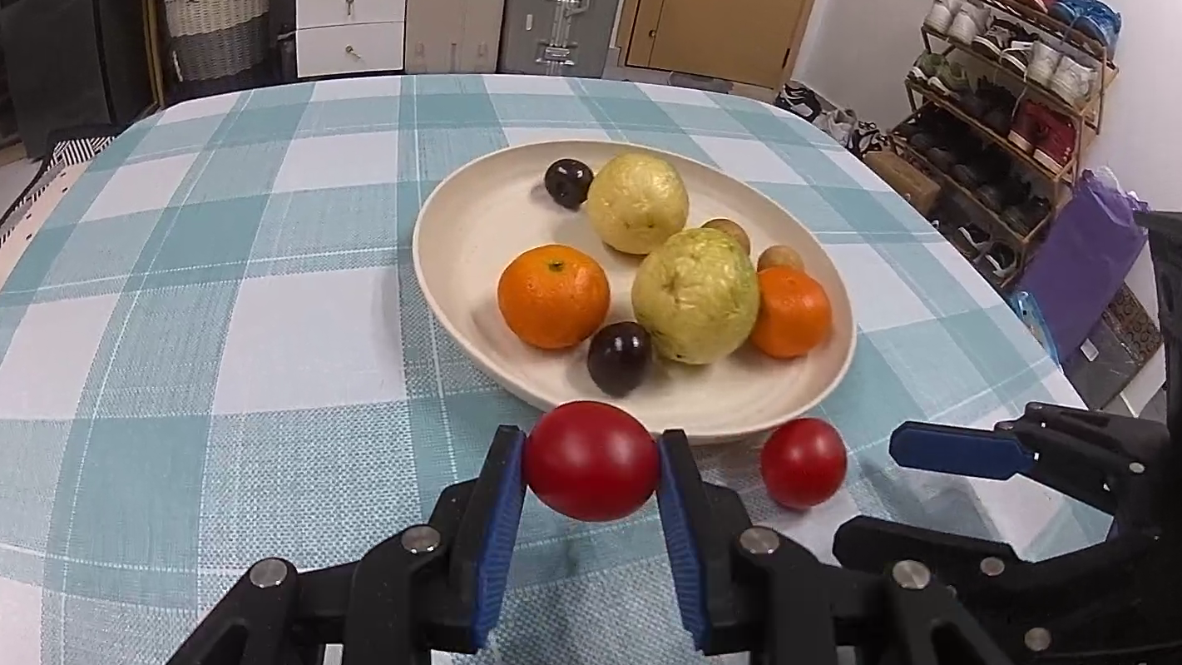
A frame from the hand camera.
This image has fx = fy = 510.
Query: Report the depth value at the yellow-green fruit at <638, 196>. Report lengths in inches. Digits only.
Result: 10.1
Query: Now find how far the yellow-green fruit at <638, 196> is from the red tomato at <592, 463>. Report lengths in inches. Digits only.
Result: 6.8
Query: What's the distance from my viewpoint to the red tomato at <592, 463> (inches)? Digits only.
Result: 4.4
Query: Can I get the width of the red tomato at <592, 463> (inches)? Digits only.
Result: 1.3
